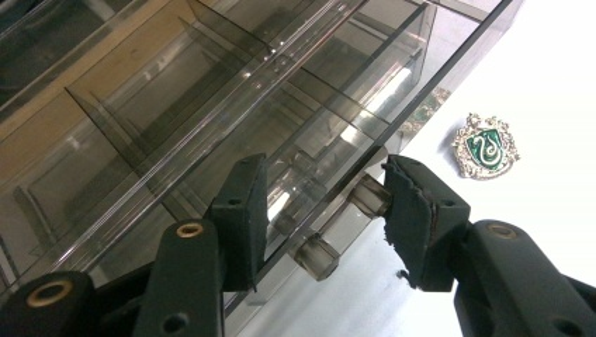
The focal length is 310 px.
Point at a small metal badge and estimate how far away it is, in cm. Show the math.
Location: (487, 156)
Edges: (474, 114), (494, 177)
Span in the image = √((494 - 474)² + (177 - 114)²) = 66 px
Real span ≈ 3.8 cm
Depth = focal length · real span / span in the image = 310 · 3.8 / 66 = 17.8 cm
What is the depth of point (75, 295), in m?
0.05
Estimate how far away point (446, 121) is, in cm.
19.4
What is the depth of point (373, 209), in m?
0.09
